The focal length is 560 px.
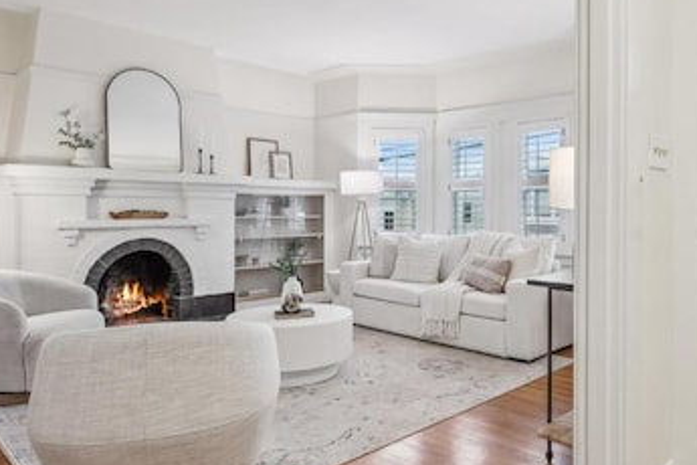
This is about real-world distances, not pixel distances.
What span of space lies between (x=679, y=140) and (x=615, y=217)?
0.50 metres

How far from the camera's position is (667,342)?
173 cm

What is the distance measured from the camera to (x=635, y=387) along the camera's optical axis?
1540mm

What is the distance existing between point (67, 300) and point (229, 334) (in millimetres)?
2300

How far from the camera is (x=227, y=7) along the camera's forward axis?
4.61 meters

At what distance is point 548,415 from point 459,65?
163 inches

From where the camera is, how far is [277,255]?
6.57m

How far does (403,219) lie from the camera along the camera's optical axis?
21.0 feet

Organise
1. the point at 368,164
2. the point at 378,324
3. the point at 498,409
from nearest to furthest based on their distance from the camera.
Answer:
the point at 498,409, the point at 378,324, the point at 368,164

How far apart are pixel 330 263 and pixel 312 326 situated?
321 centimetres

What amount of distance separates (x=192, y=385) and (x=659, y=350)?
155 centimetres

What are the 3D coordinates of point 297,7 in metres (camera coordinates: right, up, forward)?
(-0.36, 1.79, 4.52)

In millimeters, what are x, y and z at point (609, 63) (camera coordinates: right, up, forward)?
(733, 475, 1451)

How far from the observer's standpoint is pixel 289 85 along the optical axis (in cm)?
669

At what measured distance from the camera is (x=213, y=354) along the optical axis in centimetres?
207

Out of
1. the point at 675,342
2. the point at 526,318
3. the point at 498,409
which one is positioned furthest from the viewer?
the point at 526,318

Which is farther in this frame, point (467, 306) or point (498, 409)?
point (467, 306)

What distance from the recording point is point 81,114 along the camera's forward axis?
5.14 m

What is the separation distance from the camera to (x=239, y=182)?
581cm

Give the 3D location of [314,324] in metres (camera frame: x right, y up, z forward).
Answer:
(-0.17, -0.54, 3.44)

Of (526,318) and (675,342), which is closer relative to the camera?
(675,342)

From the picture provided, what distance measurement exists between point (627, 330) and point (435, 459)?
1.24 meters
